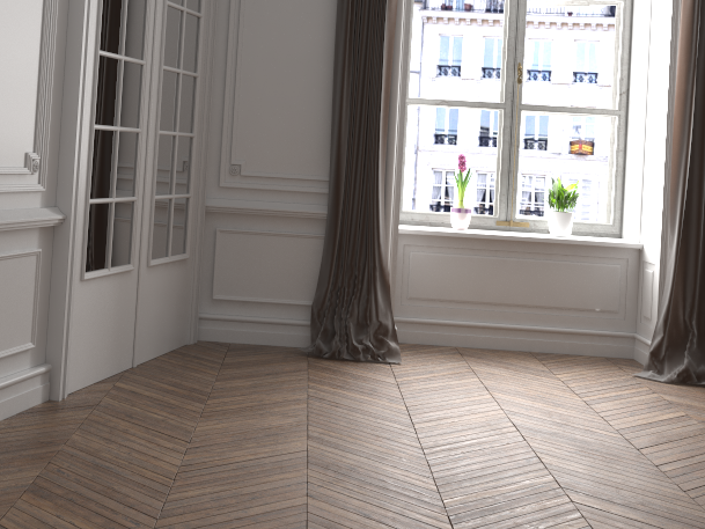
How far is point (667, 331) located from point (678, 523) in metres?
2.55

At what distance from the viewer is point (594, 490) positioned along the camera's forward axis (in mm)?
3791

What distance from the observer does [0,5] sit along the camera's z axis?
3707 mm

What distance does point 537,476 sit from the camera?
12.8ft

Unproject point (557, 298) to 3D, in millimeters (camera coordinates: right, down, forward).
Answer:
(1225, 188, 6381)

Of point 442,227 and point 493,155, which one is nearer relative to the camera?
point 442,227

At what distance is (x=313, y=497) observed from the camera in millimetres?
3451

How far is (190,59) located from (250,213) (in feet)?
3.18

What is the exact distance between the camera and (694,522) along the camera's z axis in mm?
3543

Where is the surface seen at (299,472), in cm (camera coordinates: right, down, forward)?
(-19, 72, 369)

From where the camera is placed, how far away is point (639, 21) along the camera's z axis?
21.0 ft

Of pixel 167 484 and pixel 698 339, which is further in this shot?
pixel 698 339

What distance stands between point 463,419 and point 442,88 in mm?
5298

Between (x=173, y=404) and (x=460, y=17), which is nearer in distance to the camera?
(x=173, y=404)

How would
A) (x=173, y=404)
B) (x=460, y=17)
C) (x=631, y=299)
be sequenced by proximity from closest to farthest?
(x=173, y=404) → (x=631, y=299) → (x=460, y=17)

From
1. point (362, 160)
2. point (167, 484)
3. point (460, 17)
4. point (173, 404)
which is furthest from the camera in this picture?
point (460, 17)

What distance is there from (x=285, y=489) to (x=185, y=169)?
2.47 meters

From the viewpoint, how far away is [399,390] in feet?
16.7

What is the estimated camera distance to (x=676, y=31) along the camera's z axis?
5878 mm

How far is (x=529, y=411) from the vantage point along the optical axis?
4873 millimetres

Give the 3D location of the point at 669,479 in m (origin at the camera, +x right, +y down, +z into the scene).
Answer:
(1.15, 0.77, 4.00)

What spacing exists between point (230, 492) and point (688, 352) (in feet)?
10.7

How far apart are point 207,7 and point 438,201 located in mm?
4310
